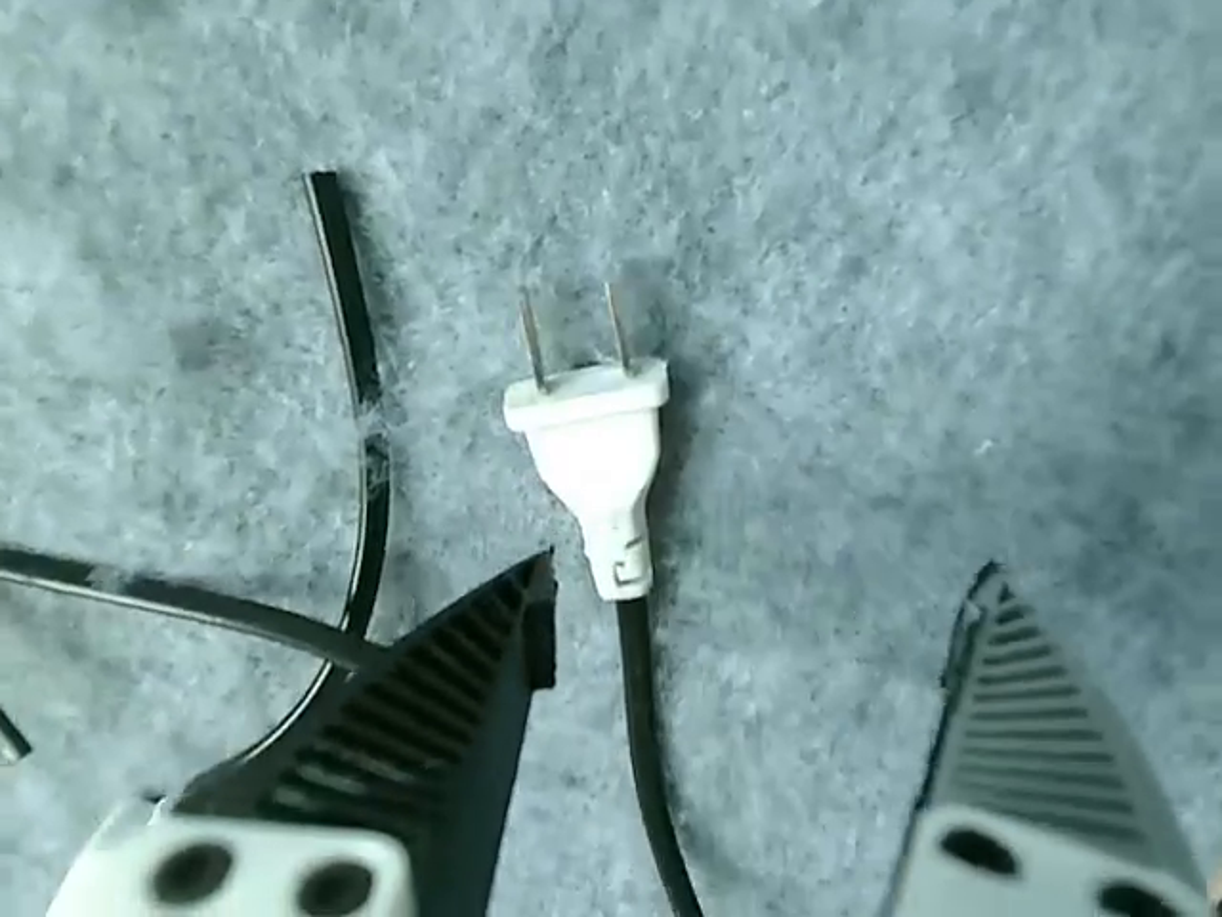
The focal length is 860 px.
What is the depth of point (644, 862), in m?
0.168
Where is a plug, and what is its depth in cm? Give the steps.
Pixel: (587, 421)
Opposite edges: (526, 436), (659, 447)
Size in pixels = √((659 − 526)² + (447 − 436)²) = 133 px
Physical size ≈ 1.9 cm
Distance from the camera = focal length × physical size ÷ size in pixels = 860 × 1.9 ÷ 133 = 12.3 cm
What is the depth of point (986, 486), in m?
0.129
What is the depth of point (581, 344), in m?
0.122
